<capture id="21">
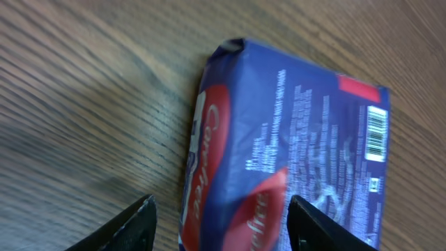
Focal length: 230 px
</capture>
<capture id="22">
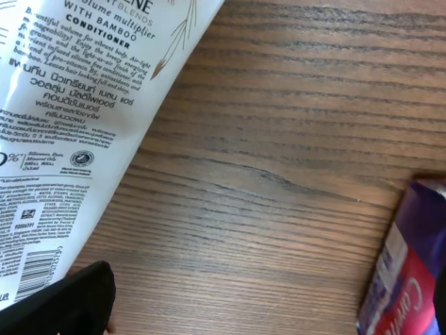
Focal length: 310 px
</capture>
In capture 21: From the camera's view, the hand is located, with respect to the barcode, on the left.
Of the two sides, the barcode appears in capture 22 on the left.
